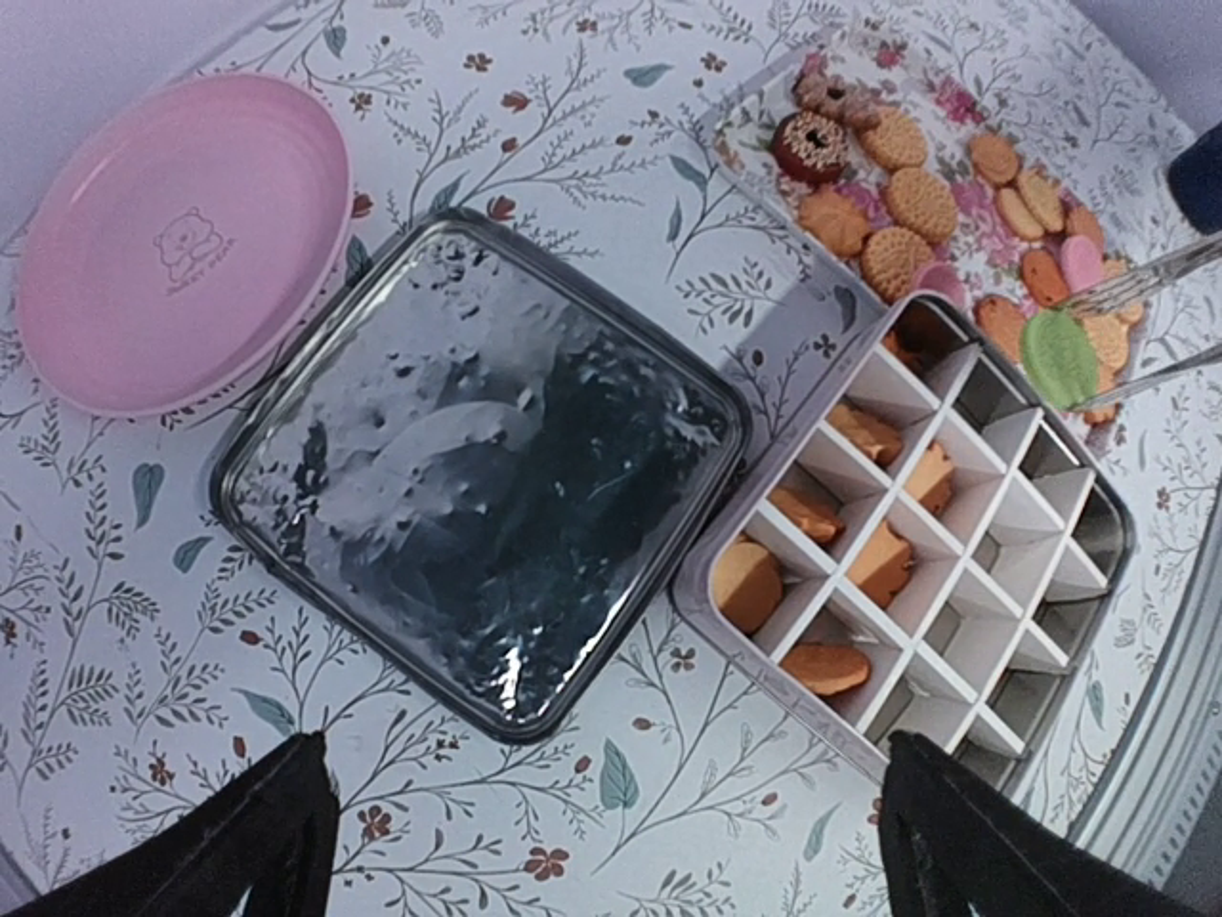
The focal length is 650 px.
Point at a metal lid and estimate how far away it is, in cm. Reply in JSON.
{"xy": [478, 480], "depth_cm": 27.3}
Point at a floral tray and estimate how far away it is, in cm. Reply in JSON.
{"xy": [955, 73], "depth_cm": 38.5}
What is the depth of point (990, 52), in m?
0.401
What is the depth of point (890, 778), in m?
0.089
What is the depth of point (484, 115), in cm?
31.8
